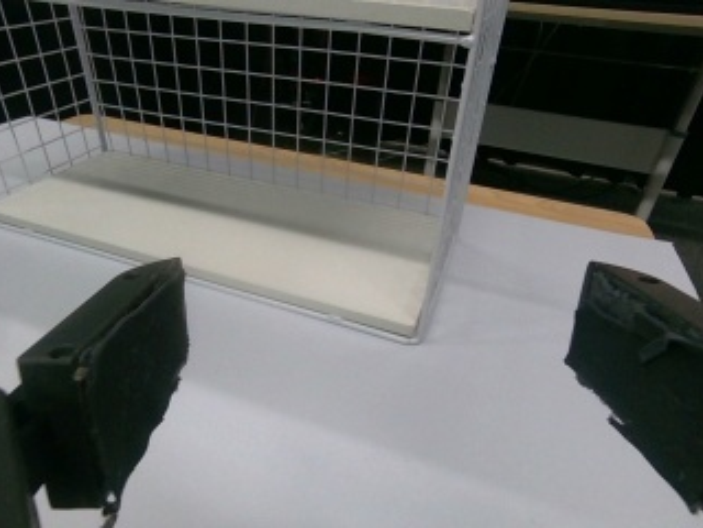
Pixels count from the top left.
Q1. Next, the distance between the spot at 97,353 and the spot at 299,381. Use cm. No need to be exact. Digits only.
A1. 23

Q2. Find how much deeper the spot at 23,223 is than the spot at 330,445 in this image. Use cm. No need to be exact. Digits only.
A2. 14

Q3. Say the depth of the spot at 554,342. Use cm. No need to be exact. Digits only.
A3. 33

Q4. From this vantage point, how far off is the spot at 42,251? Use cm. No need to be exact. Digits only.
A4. 38

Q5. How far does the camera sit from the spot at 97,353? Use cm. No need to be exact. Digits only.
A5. 6

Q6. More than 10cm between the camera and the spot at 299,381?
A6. yes

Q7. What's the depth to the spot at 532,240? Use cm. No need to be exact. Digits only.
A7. 45

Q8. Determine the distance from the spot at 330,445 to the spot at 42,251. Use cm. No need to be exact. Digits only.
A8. 29

